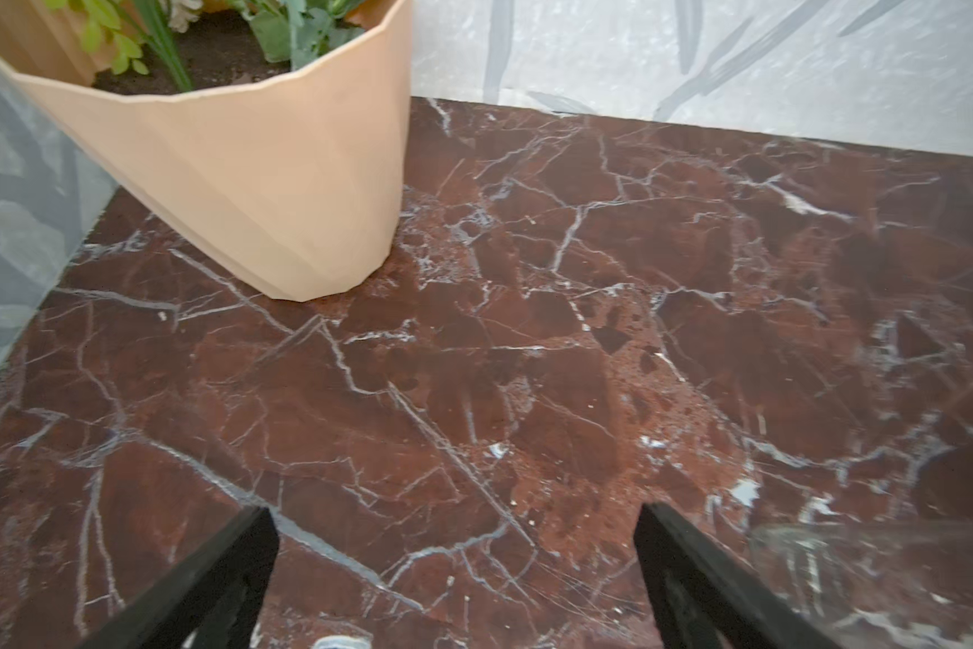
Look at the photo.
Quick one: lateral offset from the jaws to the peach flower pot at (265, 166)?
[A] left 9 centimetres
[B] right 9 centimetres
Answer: A
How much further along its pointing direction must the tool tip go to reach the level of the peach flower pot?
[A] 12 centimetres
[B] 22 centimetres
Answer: A
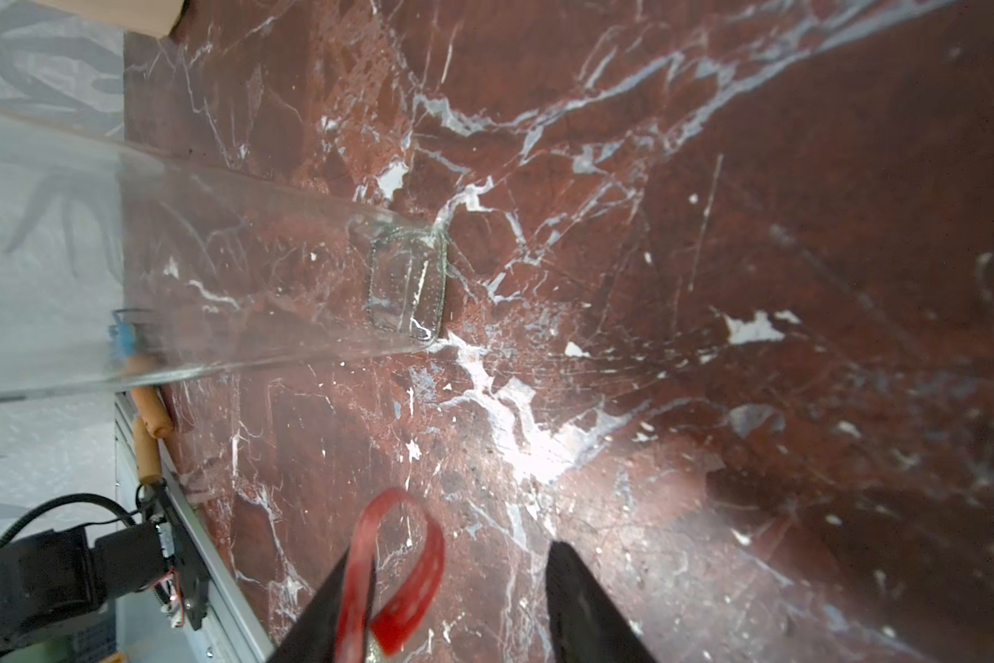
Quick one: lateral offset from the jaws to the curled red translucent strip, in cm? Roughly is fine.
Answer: Left 1 centimetre
